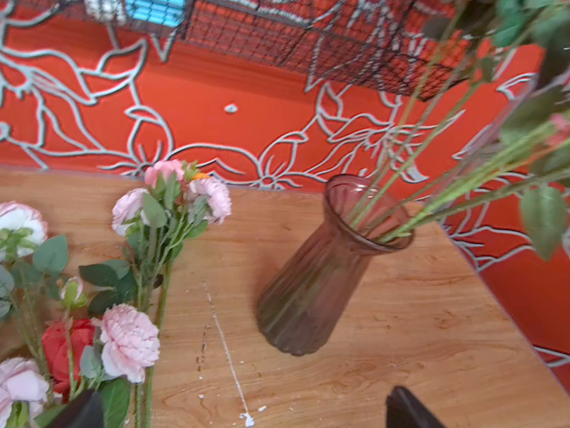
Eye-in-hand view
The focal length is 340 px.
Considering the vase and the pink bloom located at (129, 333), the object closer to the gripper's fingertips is the pink bloom.
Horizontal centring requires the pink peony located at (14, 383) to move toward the right.
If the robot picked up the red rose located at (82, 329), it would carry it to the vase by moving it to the right in the frame.
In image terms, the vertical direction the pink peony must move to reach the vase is up.
